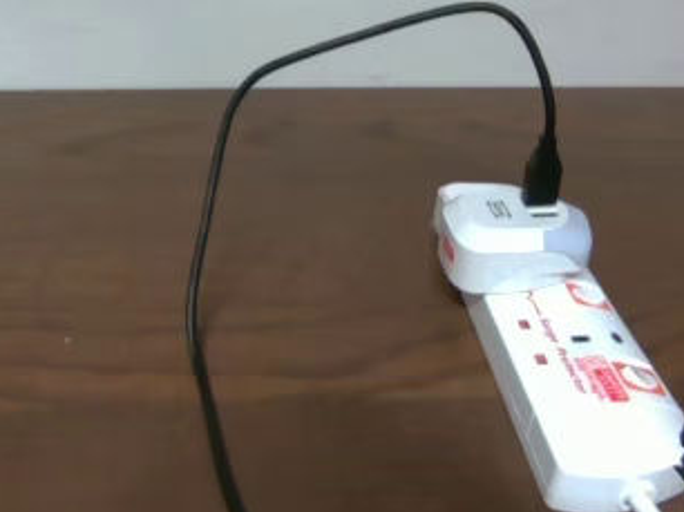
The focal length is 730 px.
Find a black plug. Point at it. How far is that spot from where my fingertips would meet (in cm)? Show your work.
Where the fingertips would meet: at (307, 469), depth ≈ 9.5 cm
Black plug: at (546, 164), depth ≈ 34.1 cm
Ahead = object depth − fingertip depth = 34.1 − 9.5 = 24.6 cm
Right of the fingertips ≈ 11.2 cm
Down from the fingertips ≈ -5.3 cm
Distance = √(ahead² + right² + down²) = √(24.6² + 11.2² + (-5.3)²) = 27.5 cm
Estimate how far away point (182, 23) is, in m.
0.582
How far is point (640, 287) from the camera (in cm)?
39.2
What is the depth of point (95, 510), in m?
0.270
